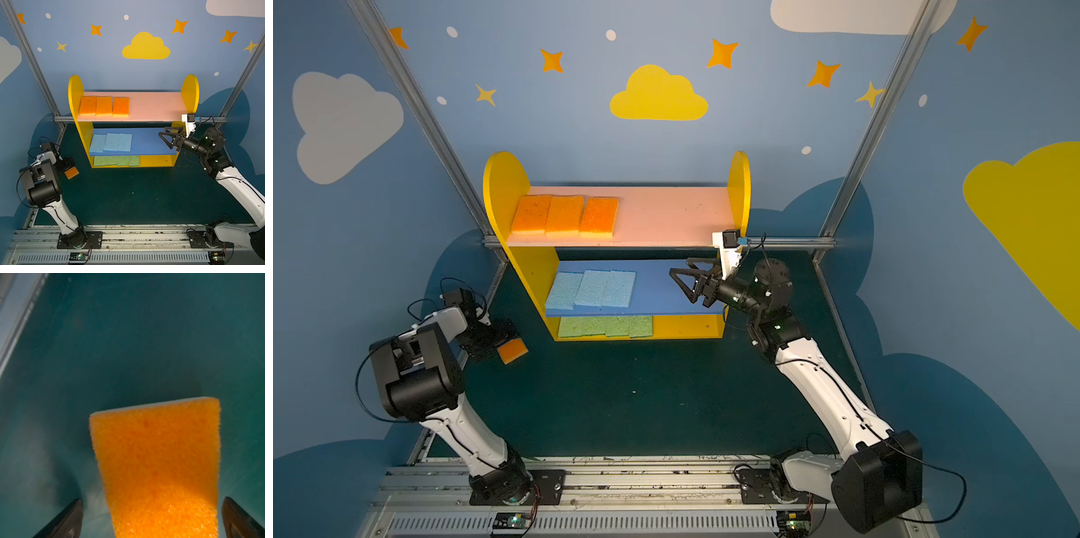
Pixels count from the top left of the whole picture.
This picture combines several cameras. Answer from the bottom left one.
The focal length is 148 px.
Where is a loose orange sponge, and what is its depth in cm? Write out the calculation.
Position in the image: (156, 456)
Edge pixels: (98, 467), (219, 467)
Size in pixels = 219 - 98 = 121 px
Real size ≈ 6.8 cm
Depth = focal length × real size / size in pixels = 148 × 6.8 / 121 = 8.3 cm
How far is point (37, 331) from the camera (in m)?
0.075
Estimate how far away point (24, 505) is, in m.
0.092
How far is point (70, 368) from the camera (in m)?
0.081
